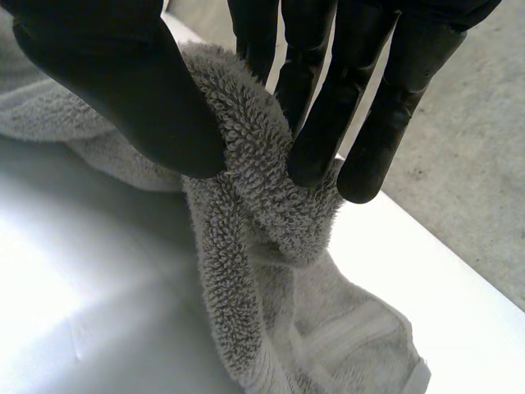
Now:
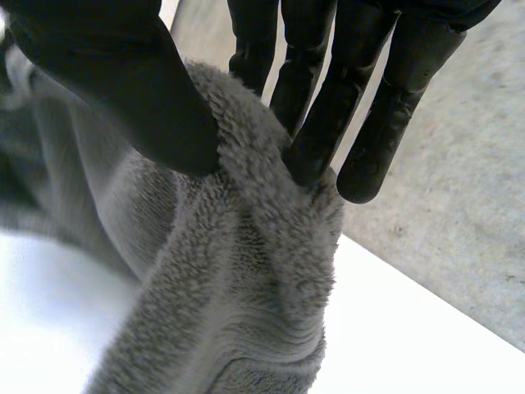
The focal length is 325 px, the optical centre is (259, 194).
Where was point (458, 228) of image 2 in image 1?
[484, 178]
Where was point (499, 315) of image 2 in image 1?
[504, 270]
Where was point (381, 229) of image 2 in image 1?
[399, 170]
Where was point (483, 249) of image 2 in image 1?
[505, 203]
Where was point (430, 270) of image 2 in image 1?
[442, 218]
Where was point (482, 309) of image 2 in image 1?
[488, 262]
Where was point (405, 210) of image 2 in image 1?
[430, 152]
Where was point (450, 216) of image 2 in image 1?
[478, 164]
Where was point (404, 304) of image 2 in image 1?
[409, 246]
